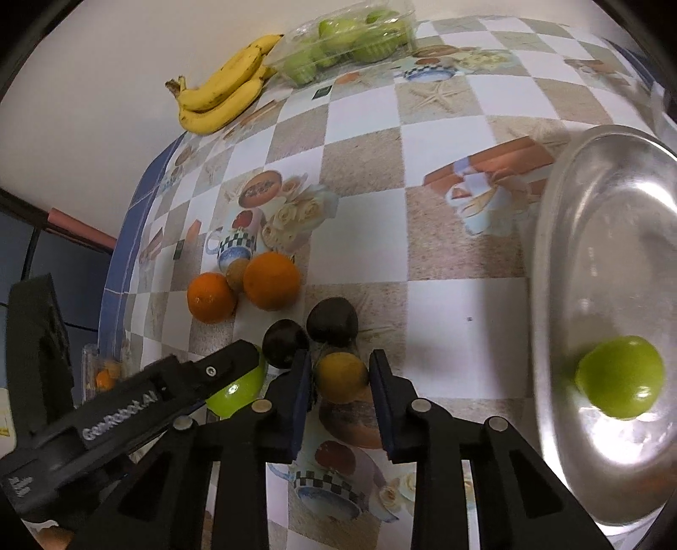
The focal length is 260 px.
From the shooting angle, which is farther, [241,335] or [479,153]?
[241,335]

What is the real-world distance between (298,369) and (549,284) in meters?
0.110

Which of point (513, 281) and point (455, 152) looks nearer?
point (513, 281)

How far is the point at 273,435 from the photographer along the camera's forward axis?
0.067m

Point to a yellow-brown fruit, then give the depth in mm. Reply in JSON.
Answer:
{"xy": [342, 378], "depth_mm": 113}

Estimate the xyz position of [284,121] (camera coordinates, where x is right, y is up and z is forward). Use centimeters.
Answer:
(-5.6, 18.0, 23.0)

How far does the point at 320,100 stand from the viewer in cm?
21.4

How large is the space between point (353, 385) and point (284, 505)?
11.9 centimetres

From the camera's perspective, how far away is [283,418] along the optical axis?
0.073m

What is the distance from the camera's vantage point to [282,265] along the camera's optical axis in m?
0.151

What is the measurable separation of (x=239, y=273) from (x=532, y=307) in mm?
172

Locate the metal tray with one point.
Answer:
[562,262]

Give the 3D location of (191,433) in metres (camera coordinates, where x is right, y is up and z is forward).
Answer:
(-0.044, -0.043, 0.060)

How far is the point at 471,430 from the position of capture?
6.7 cm

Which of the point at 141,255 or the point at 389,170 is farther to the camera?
the point at 141,255

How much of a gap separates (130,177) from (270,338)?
818 mm

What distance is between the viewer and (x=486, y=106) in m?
0.133

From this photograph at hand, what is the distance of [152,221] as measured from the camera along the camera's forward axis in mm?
344

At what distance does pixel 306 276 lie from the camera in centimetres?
16.9
